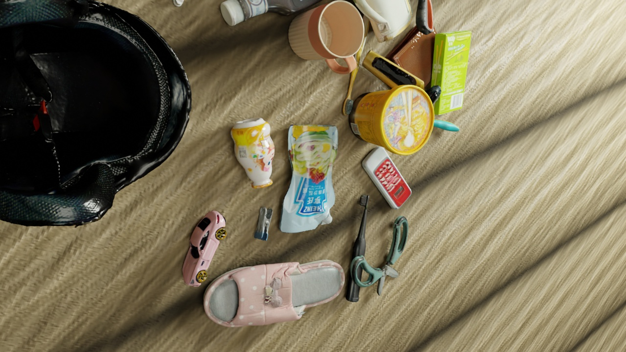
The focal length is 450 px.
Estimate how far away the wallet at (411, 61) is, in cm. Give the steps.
Edges: (389, 52), (430, 86)
Real span across the line of sight ≈ 10.3 cm
Apparent span = √((430 - 389)² + (86 - 52)²) = 53 px
Depth = focal length · real span / apparent span = 450 · 10.3 / 53 = 87.5 cm
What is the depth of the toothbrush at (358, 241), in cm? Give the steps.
Edges: (366, 195), (351, 301)
Real span across the line of sight ≈ 21.2 cm
Apparent span = √((366 - 351)² + (301 - 195)²) = 107 px
Depth = focal length · real span / apparent span = 450 · 21.2 / 107 = 89.2 cm
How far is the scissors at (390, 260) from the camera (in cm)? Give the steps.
Edges: (407, 222), (353, 281)
Real span across the line of sight ≈ 16.1 cm
Apparent span = √((407 - 353)² + (281 - 222)²) = 80 px
Depth = focal length · real span / apparent span = 450 · 16.1 / 80 = 90.6 cm
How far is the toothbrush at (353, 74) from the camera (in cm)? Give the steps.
Edges: (367, 18), (345, 115)
Real span across the line of sight ≈ 17.8 cm
Apparent span = √((367 - 345)² + (115 - 18)²) = 99 px
Depth = focal length · real span / apparent span = 450 · 17.8 / 99 = 80.9 cm
